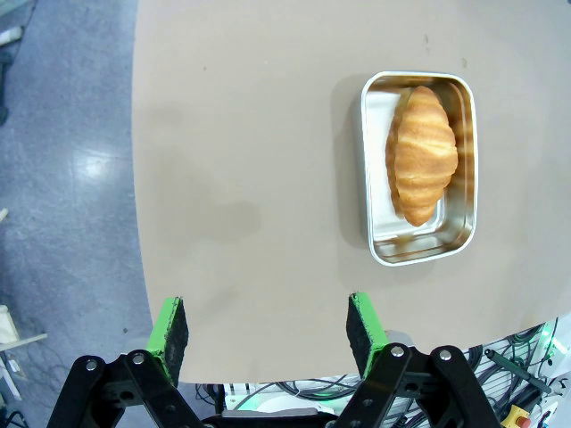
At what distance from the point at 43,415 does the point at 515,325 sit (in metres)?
2.388

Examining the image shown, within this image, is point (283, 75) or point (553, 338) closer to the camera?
point (283, 75)

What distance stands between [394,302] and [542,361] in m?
0.727

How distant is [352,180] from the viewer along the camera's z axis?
33.7cm

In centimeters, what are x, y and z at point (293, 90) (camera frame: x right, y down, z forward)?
(0.7, -12.8, 30.7)

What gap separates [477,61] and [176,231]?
409mm

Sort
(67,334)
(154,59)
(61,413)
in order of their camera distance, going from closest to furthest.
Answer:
1. (61,413)
2. (154,59)
3. (67,334)

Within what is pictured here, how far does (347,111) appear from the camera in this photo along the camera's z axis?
0.318 metres

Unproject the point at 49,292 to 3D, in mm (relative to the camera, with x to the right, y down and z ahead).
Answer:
(-1072, 338, 1171)

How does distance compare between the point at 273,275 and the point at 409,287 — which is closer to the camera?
the point at 273,275

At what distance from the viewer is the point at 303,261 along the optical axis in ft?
1.159

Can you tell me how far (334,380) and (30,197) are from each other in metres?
1.326

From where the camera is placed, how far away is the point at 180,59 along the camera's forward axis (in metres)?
0.285

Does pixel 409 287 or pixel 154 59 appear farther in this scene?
pixel 409 287

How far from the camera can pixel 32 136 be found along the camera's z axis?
100.5cm

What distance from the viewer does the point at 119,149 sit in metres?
1.073

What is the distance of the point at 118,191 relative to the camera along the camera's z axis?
111.0cm

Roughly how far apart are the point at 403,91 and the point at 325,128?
98mm

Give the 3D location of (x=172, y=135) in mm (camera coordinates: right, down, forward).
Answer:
(-113, -82, 303)

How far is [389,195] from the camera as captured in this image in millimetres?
346

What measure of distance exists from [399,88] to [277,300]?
0.887 ft

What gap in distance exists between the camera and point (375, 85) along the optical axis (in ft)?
0.986

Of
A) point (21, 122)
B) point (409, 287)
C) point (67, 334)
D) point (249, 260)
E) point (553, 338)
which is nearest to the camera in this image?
point (249, 260)
